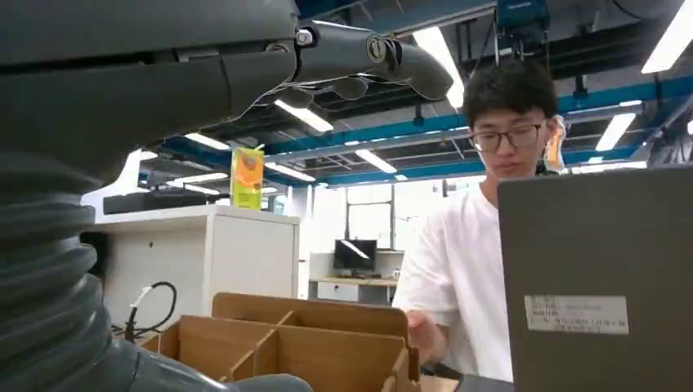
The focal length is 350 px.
1. What's the depth of the box @ [286, 343] in this frame? No need to be exact. Spell it out.
twenty-six centimetres
2. I'd like the distance from the camera to pixel [316, 372]. No need to be exact. Spell it out.
twenty-six centimetres
3. What's the distance from my viewpoint to pixel [308, 371]? No need to be exact. Spell it out.
twenty-six centimetres
4. In this image, which is closer: pixel [394, 353] or pixel [198, 363]?
pixel [394, 353]
5. For this image, determine the depth of pixel [185, 197]. No need to be exact. Spell it out.
sixty-three centimetres
6. Measure the straight-line distance from pixel [185, 197] to the box @ [286, 343]. No need to be exact. Spell it out.
forty-five centimetres
